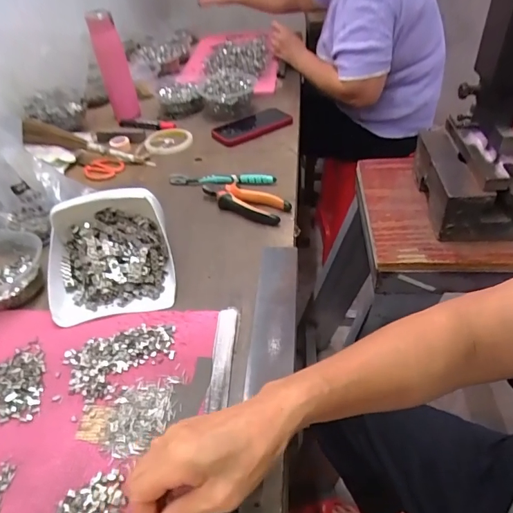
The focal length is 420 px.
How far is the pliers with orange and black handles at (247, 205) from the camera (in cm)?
67.1
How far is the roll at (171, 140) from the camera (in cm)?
87.4
